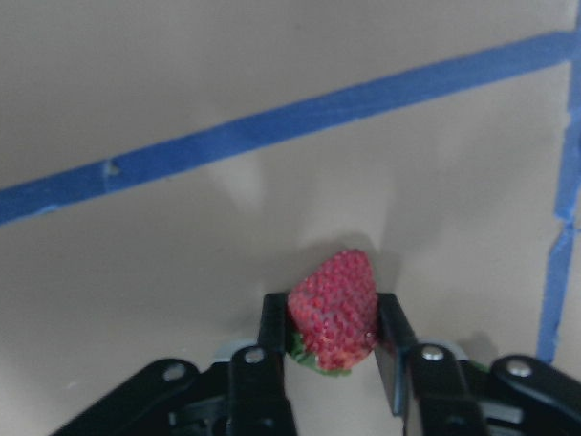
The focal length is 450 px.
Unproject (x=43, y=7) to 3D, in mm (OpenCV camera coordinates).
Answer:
(-54, -46, 98)

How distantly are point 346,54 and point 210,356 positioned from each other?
0.11 m

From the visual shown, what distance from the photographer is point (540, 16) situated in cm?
11.7

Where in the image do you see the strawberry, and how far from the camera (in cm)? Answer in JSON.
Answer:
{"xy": [333, 304], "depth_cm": 13.5}

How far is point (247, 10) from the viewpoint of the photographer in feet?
0.34

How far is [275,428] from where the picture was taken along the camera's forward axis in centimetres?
7.9

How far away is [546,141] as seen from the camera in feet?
0.46

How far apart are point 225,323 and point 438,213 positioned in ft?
0.27

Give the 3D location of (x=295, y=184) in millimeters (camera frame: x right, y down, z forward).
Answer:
(2, -10, 132)

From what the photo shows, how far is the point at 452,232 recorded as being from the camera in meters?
0.15

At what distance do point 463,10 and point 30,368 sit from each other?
174 millimetres

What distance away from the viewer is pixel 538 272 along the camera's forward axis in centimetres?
17.0

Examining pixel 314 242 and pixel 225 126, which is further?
pixel 314 242

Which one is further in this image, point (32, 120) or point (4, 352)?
point (4, 352)

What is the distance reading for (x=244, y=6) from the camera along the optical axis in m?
0.10

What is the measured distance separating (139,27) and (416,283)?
0.396 ft

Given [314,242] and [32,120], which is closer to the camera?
[32,120]

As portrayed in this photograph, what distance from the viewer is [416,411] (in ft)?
0.29
